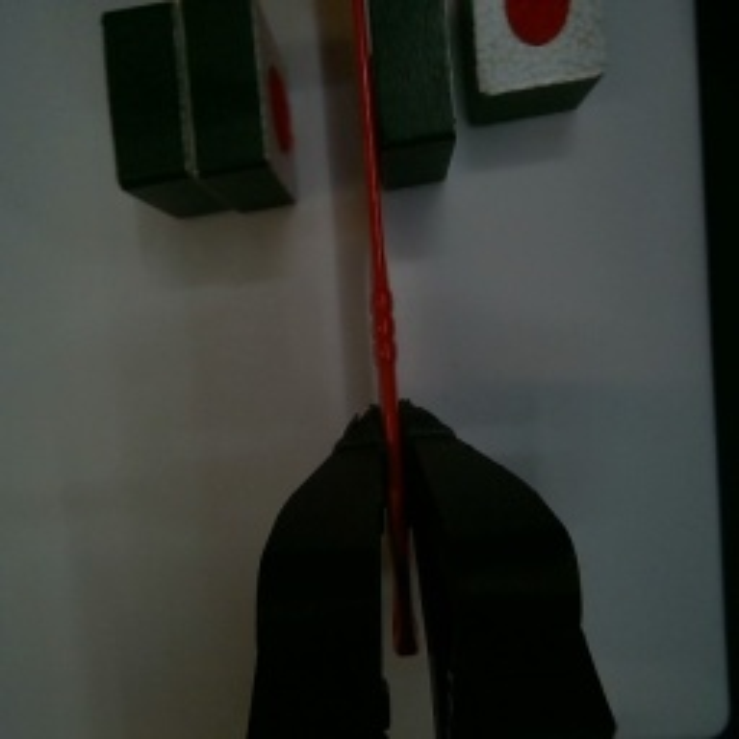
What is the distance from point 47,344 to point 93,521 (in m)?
0.052

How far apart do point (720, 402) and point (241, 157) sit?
160 millimetres

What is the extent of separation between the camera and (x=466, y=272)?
15.3cm

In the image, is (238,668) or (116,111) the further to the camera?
(238,668)

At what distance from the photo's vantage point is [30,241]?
16.3 centimetres

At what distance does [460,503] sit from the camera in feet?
0.273

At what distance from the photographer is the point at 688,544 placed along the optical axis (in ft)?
0.500

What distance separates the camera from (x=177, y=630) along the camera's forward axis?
0.167m

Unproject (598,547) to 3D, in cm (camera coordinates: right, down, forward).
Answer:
(7.8, 4.6, 15.5)

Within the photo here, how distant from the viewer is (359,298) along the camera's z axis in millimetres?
155

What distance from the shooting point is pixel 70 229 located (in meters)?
0.162

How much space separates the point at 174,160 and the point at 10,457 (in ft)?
0.396

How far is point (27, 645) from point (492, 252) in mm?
205

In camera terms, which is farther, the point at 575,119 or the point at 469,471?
the point at 575,119

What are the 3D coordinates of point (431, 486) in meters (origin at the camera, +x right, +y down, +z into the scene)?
(0.012, 0.017, 0.090)

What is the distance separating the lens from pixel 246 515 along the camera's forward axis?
16.2 cm

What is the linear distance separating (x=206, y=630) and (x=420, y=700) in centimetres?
8.0

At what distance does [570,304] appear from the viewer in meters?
0.151

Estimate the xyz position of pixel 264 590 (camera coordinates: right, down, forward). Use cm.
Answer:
(-1.7, 2.6, 7.1)

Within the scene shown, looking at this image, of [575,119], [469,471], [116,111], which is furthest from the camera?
[575,119]

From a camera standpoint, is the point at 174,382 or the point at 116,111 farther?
the point at 174,382

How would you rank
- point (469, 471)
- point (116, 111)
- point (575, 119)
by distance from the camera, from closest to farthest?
point (469, 471), point (116, 111), point (575, 119)

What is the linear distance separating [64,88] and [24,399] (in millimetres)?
86
